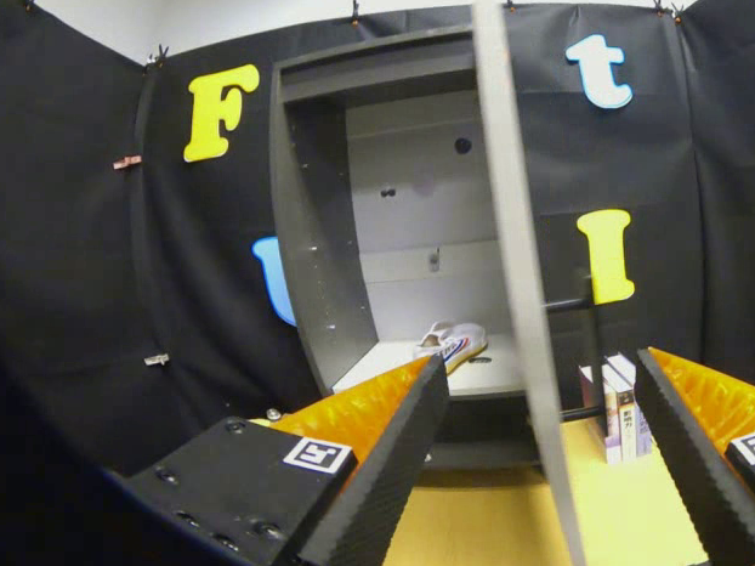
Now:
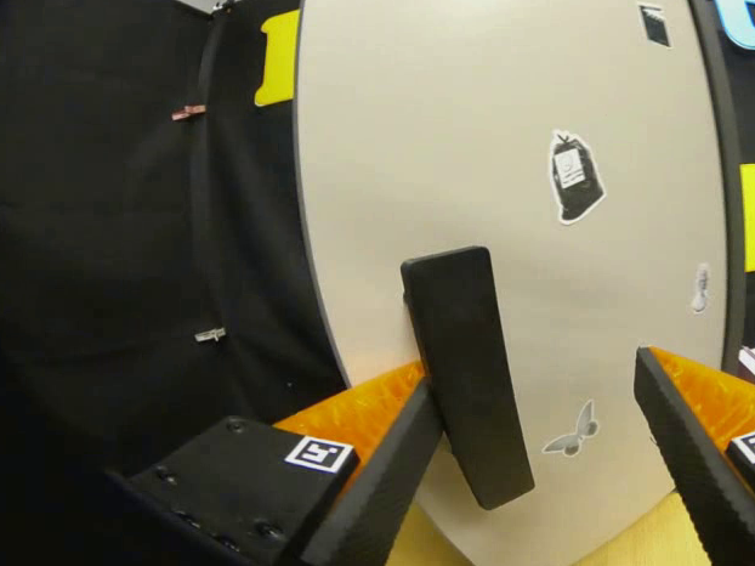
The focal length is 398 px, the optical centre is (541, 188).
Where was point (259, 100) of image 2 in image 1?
[187, 155]
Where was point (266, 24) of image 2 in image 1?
[193, 84]
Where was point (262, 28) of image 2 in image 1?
[189, 88]
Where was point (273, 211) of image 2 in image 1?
[203, 254]
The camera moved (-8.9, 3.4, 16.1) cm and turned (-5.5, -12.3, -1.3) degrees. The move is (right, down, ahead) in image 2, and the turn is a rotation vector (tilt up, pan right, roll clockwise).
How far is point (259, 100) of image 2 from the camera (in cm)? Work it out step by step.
Same point in image 1: (187, 155)
Lens distortion: too large to triangulate
Depth ≈ 74.3 cm
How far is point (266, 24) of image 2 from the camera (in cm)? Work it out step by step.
Same point in image 1: (193, 84)
Lens distortion: too large to triangulate
Depth ≈ 74.6 cm
